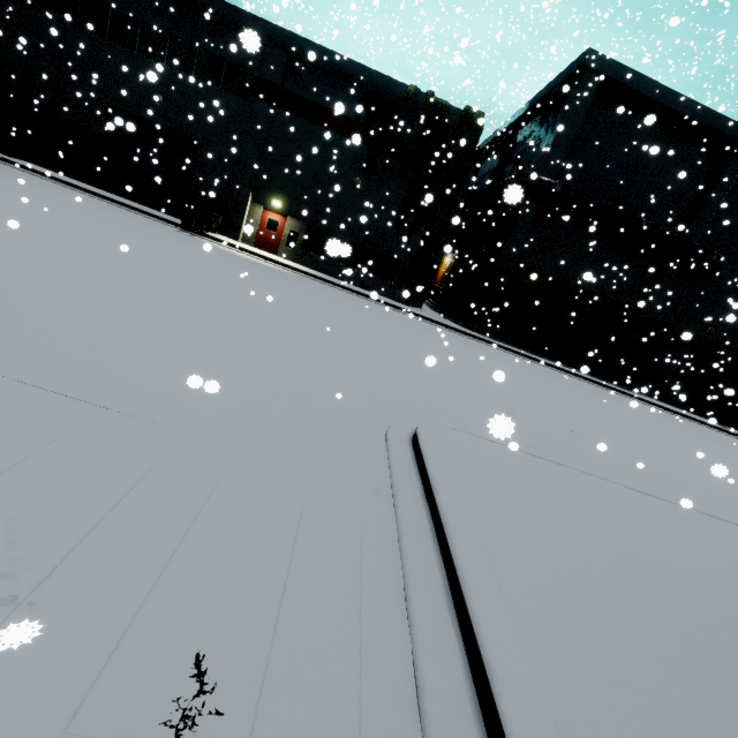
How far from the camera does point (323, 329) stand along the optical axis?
1055 cm

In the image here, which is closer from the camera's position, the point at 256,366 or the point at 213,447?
the point at 213,447

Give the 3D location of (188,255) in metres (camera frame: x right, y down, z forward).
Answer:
(-6.65, -4.18, 13.59)

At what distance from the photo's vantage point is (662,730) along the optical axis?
243 centimetres

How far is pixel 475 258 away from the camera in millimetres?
28953

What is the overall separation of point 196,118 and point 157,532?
24342 mm

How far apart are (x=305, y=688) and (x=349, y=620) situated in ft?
1.80

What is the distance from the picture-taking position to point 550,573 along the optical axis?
3.53 m

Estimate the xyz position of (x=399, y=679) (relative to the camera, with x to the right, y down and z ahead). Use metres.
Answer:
(0.20, 2.02, 2.39)

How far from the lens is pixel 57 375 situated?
4.05 meters

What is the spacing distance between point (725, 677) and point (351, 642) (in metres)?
3.25

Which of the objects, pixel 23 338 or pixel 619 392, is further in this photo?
pixel 619 392

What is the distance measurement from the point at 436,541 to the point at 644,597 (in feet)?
7.14

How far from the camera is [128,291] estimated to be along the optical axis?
751 centimetres

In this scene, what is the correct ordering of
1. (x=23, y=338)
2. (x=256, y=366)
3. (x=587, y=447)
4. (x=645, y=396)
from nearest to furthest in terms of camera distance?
(x=23, y=338) → (x=256, y=366) → (x=587, y=447) → (x=645, y=396)

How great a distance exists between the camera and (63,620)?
2.02 meters

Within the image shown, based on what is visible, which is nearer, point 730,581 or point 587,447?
point 730,581

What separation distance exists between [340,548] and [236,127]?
23824 millimetres

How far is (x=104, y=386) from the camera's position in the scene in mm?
4176

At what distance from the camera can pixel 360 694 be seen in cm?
223

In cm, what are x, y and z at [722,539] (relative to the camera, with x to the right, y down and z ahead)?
(575, 277, 600)

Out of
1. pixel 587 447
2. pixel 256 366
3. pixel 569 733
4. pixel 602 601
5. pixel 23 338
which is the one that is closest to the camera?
pixel 569 733

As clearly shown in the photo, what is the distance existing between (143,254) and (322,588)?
460 inches
